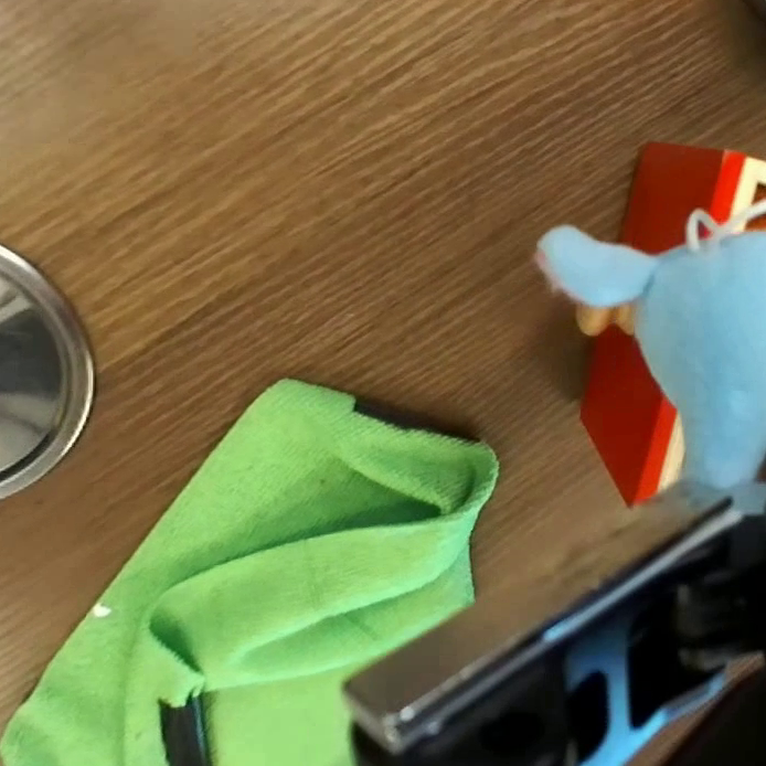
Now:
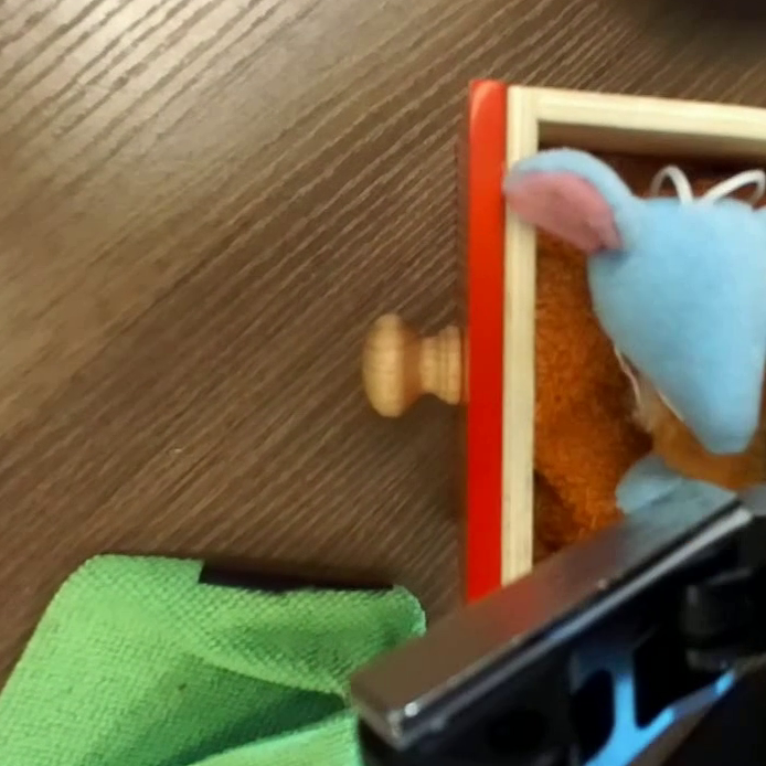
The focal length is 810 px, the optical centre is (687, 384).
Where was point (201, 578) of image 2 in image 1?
[354, 408]
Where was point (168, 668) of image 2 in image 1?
[315, 466]
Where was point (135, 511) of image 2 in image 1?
[314, 352]
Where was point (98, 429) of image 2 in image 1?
[301, 290]
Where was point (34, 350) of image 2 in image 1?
[270, 226]
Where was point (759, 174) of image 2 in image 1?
out of view
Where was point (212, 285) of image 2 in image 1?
[396, 201]
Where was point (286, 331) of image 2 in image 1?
[440, 243]
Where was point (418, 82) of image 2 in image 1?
[567, 78]
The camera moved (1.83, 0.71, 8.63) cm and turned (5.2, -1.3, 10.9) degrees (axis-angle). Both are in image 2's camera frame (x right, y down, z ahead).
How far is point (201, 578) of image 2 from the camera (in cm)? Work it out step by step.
Same point in image 1: (354, 408)
Lens distortion: small
With the camera's turn undone = (354, 408) rotated by (-5.2, 1.3, -10.9) degrees = (389, 542)
Shift in x = 389 - 201 = 188 px
Pixels from centre = 389 - 687 = -298 px
Depth = (focal length * move right - pixels from centre * move ahead) / shift = (810 * 1.83 - (-298) * 8.63) / 188 = (1482.3 - (-2571.74)) / 188 = 4054.04 / 188 = 21.6 cm
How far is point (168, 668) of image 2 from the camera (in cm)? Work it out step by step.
Same point in image 1: (315, 466)
Lens distortion: small
With the camera's turn undone = (315, 466) rotated by (-5.2, 1.3, -10.9) degrees = (360, 608)
Shift in x = 360 - 168 = 192 px
Pixels from centre = 360 - 687 = -327 px
Depth = (focal length * move right - pixels from centre * move ahead) / shift = (810 * 1.83 - (-327) * 8.63) / 192 = (1482.3 - (-2822.01)) / 192 = 4304.31 / 192 = 22.4 cm
